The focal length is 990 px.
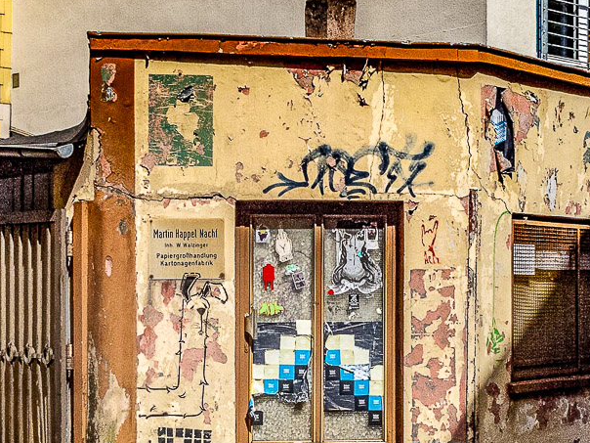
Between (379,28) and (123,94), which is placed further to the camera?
(379,28)

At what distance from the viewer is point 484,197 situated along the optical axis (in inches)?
317

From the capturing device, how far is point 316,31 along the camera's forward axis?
9.50 m

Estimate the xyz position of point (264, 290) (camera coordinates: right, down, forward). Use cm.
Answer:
(-25, 55, 790)

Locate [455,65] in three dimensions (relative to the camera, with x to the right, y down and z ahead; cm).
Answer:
(130, -126, 798)

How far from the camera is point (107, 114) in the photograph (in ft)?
25.3

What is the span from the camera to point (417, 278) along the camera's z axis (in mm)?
7919

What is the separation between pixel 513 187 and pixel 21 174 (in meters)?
4.16

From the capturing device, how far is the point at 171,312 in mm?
7750

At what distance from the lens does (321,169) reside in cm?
789

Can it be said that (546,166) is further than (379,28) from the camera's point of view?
No

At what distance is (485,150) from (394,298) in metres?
1.44

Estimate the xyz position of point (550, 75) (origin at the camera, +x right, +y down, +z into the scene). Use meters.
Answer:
(2.23, -1.27, 8.57)

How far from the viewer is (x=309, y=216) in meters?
7.93

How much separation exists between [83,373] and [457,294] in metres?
3.01

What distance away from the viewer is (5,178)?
28.1 ft

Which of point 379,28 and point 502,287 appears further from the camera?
point 379,28

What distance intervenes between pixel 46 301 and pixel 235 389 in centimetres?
171

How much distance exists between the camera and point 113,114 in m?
7.73

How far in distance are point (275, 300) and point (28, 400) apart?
2.21 meters

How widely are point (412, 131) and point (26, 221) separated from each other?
3225 mm
